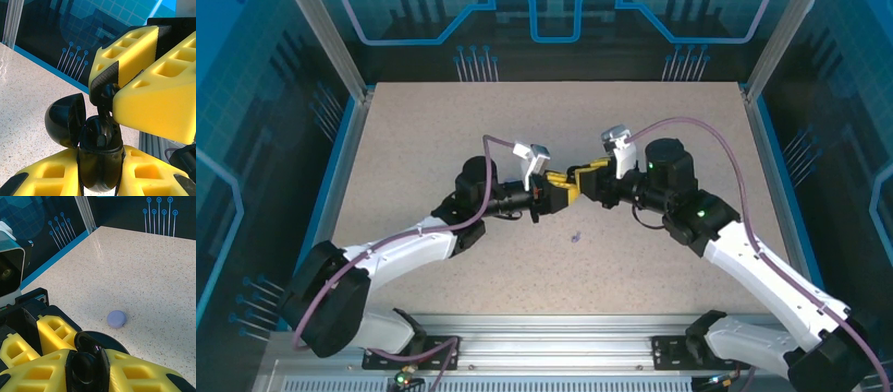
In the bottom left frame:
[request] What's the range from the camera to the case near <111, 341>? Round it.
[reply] 11 cm
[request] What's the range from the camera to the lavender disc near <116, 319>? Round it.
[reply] 41 cm
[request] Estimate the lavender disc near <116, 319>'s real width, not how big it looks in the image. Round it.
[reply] 5 cm
